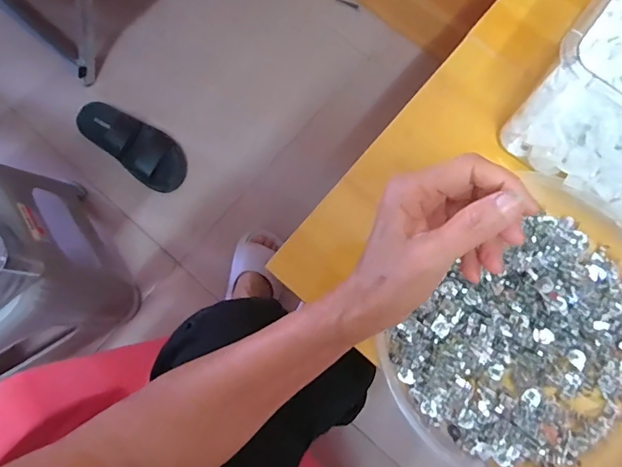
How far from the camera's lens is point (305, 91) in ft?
3.322

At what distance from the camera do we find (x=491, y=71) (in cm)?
43.0

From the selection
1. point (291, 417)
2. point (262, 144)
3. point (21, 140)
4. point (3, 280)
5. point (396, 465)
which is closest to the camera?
point (291, 417)

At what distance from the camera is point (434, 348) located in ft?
1.242

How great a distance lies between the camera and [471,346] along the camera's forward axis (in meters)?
0.381

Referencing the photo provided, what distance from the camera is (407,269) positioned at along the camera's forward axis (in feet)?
0.794

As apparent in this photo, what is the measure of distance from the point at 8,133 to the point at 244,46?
61.6 centimetres

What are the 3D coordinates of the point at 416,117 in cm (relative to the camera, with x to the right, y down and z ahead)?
(9.8, -11.1, 42.8)

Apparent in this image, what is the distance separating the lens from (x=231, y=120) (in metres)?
0.968

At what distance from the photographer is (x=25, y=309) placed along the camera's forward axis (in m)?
0.592

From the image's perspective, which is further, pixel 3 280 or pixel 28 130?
pixel 28 130

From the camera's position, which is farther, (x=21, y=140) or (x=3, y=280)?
(x=21, y=140)

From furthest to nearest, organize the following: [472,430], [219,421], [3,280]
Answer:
[3,280] → [472,430] → [219,421]

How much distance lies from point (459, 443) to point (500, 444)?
0.104 ft

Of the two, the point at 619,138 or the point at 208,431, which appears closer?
the point at 208,431

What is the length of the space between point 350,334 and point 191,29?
0.960m

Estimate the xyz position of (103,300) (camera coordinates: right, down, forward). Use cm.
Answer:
(-33.4, 10.5, 71.6)

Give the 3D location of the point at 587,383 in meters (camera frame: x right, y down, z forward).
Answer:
(0.217, 0.116, 0.390)

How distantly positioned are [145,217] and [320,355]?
70.6cm

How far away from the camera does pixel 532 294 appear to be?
0.387 metres

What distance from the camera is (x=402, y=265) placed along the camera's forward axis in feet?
0.801

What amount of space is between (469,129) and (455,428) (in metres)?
0.255

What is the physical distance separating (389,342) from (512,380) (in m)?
0.100
